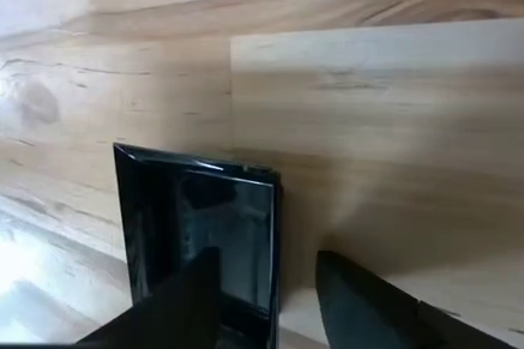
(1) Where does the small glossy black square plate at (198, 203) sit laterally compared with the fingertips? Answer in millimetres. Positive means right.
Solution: -24
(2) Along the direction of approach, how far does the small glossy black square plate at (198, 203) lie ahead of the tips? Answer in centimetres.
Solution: 1.6
